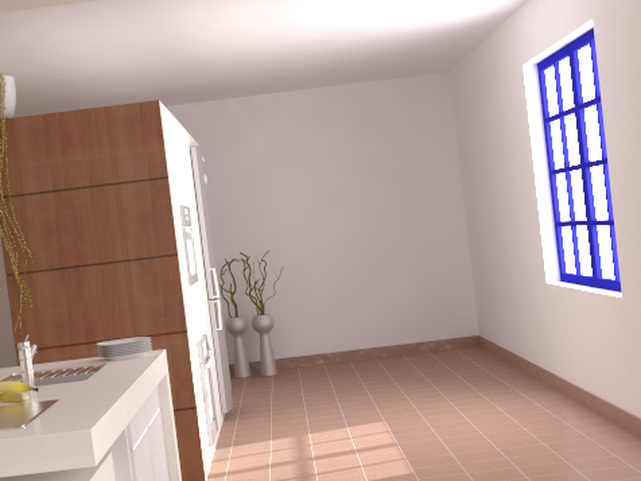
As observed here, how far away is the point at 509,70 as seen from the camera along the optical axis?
8.34 metres

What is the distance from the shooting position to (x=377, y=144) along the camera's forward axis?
10892 mm

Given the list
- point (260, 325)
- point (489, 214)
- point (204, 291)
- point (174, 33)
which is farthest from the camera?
point (260, 325)

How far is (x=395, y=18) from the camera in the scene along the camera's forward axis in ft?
24.9

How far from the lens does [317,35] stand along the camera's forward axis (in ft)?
25.9

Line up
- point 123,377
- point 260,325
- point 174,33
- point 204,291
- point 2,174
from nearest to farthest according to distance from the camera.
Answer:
point 123,377 < point 2,174 < point 174,33 < point 204,291 < point 260,325

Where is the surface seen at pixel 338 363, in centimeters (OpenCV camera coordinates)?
(16, 112, 1086)

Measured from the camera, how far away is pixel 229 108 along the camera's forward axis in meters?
10.8

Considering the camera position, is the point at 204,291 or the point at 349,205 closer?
the point at 204,291

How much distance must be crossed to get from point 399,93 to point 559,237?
11.1ft

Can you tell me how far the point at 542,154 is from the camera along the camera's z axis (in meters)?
7.94

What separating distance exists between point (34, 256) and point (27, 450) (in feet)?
10.2

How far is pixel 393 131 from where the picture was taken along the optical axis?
10897 mm

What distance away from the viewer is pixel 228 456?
22.5ft

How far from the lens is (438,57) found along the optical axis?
979 centimetres

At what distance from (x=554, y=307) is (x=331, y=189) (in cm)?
351

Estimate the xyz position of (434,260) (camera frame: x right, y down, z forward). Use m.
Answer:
(1.03, 0.19, 10.93)

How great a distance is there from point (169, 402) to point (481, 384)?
152 inches

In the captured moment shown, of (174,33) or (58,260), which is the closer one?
(58,260)

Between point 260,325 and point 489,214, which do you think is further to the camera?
point 260,325

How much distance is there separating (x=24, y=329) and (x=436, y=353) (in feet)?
17.5

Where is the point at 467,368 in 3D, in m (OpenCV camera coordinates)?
(1.16, 1.02, 9.51)

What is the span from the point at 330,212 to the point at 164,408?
586 centimetres
